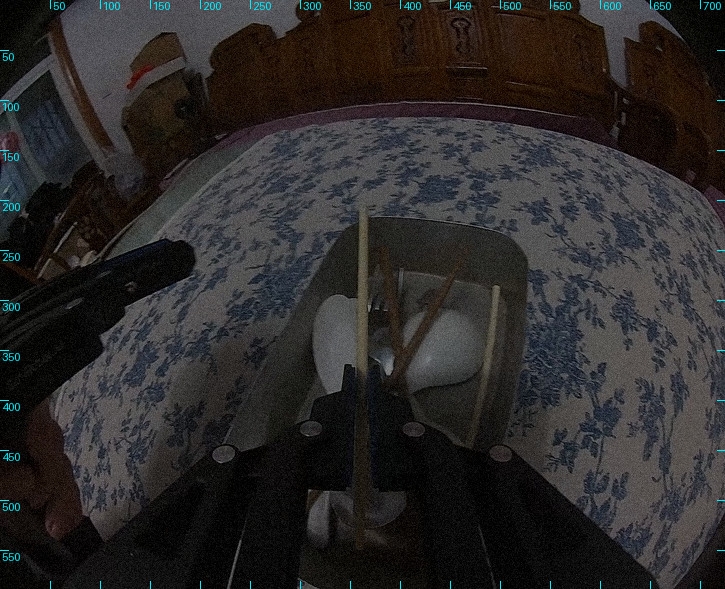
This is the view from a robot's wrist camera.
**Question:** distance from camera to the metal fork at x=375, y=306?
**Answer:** 7.8 inches.

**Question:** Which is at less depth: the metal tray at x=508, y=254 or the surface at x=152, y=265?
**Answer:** The surface at x=152, y=265.

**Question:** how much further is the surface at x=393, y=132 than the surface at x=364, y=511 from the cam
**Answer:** 12.2 inches.

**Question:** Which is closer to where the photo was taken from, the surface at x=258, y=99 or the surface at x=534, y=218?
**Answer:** The surface at x=534, y=218.

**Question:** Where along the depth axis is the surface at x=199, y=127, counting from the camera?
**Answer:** 48.9 inches.

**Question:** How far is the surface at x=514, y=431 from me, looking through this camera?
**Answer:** 5.3 inches.

